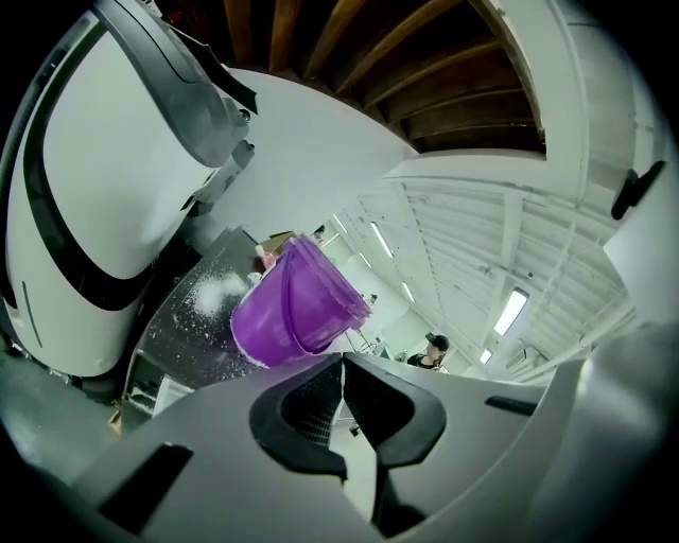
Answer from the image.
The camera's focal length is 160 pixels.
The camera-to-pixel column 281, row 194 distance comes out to 1.24 meters.
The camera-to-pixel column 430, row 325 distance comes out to 5.14 meters.
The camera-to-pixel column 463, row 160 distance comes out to 0.96 meters.
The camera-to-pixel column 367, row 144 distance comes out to 1.25 meters.
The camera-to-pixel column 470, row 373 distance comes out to 3.56 meters.
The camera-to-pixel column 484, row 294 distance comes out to 2.16 meters.
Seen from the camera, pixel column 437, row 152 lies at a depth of 1.21 meters.
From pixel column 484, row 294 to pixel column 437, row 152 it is 2.36 meters.
